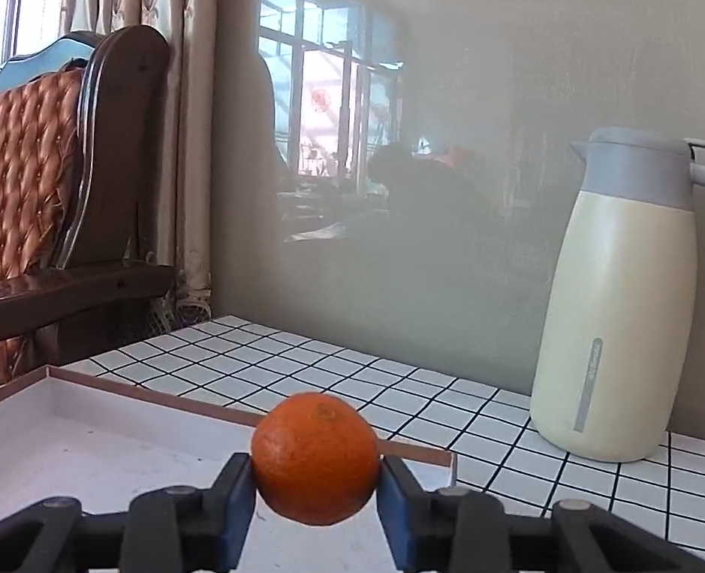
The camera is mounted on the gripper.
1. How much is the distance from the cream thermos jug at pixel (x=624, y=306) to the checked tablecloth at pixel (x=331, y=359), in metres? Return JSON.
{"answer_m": 0.334}
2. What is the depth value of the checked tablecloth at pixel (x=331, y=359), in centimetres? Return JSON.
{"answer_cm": 63.2}
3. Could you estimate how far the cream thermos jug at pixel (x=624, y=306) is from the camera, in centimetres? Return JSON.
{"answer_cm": 41.1}
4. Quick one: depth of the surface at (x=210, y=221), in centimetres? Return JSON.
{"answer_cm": 81.5}
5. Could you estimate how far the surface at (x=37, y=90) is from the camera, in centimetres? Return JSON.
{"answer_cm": 73.1}
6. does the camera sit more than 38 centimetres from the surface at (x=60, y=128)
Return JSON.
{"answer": true}
